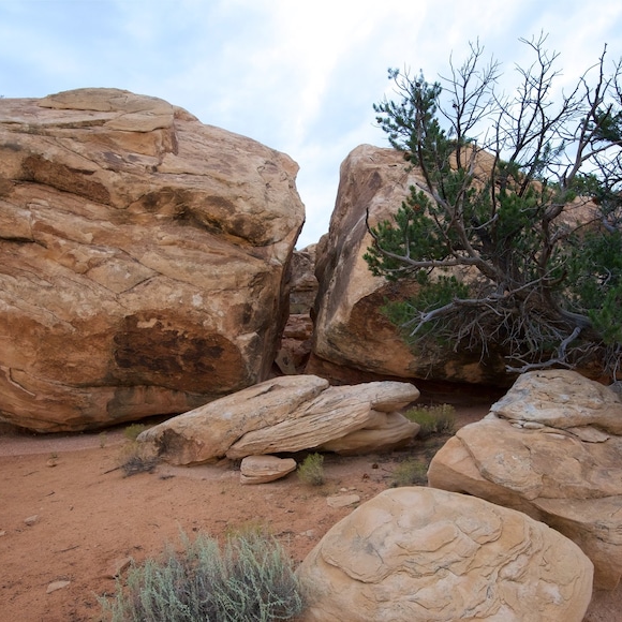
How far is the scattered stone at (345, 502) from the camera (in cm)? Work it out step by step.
Edge pixels: (326, 502), (361, 499)
True size ≈ 34.5 cm
Size in the image = √((361 − 326)² + (502 − 499)²) = 35 px
Focal length ≈ 560 px
Depth = focal length × true size ÷ size in the image = 560 × 34.5 ÷ 35 = 552.0 cm
